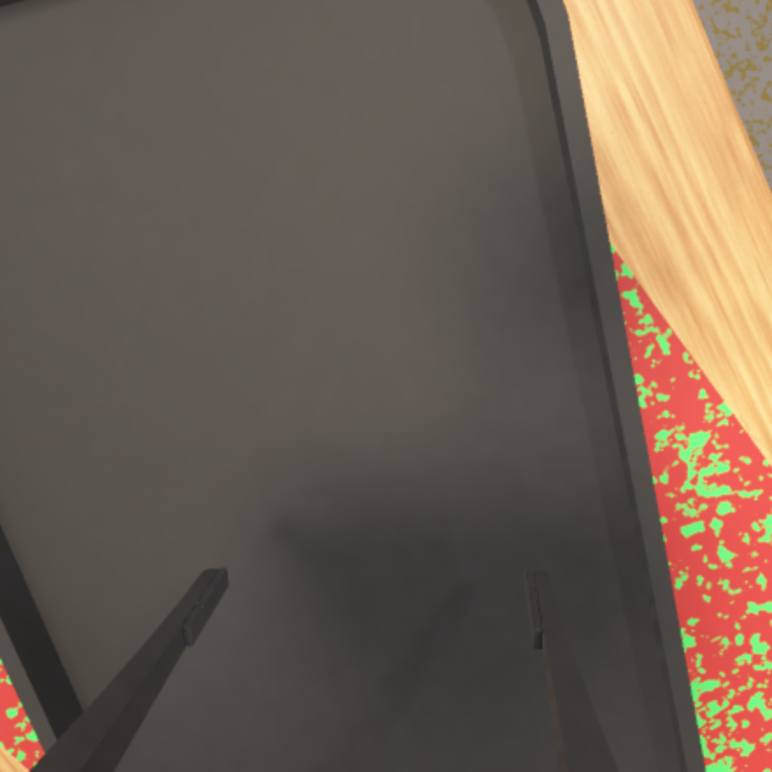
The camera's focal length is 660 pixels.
The side offset from the fingertips to the tray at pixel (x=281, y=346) works out to 2.9 centimetres to the left.
To bring the tool in line with the spot at pixel (x=95, y=223), nudge it left.
The spot at pixel (x=395, y=257) lies roughly 8.2 centimetres from the fingertips.
The spot at pixel (x=436, y=750) sits 9.2 centimetres from the gripper's fingertips.
Moving straight along its axis, the tool tip reaches the level of the tray after 3.3 centimetres.
Looking down the gripper's axis, the fingertips are behind the spot at pixel (x=95, y=223) by 3.4 centimetres.
